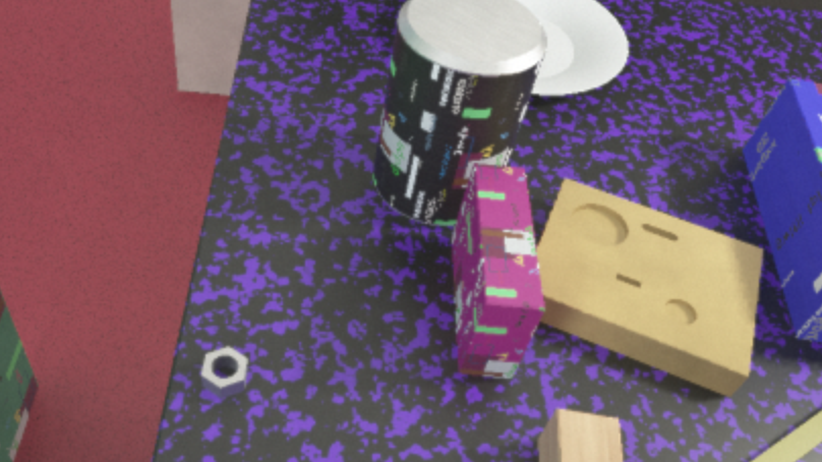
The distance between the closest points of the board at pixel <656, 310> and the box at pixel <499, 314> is 0.4 cm.
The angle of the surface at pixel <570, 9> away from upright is 69°.
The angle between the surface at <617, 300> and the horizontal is 0°.
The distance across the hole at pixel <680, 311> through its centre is 1.6 cm.
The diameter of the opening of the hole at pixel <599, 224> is 3.2 cm.
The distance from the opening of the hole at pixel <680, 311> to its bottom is 0.3 cm.
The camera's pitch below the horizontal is 46°.
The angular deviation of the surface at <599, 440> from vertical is 90°.
